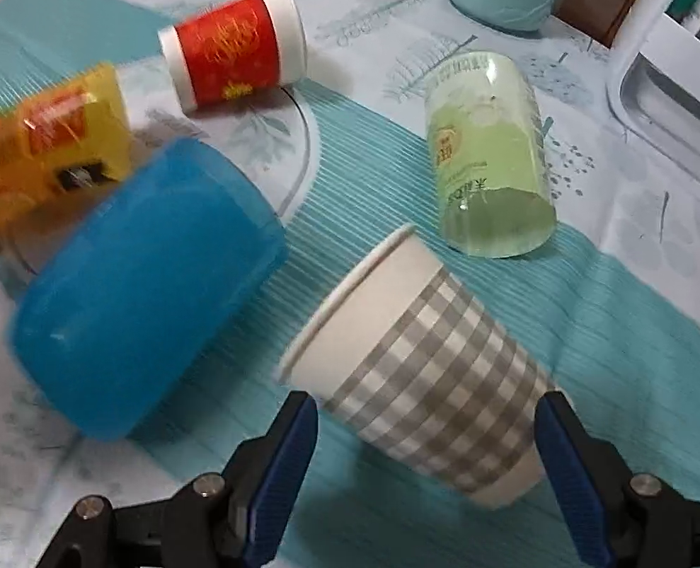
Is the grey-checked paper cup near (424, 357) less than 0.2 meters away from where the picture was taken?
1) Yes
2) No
1) Yes
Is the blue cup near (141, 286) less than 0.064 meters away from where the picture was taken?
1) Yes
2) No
2) No
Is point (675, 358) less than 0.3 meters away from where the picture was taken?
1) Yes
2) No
1) Yes
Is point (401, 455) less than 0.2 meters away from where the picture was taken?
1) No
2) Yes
2) Yes
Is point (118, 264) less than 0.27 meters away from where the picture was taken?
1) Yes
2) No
1) Yes
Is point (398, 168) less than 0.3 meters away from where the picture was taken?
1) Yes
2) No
1) Yes
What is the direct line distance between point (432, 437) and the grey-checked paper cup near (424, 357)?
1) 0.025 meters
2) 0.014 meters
1) 0.025 meters
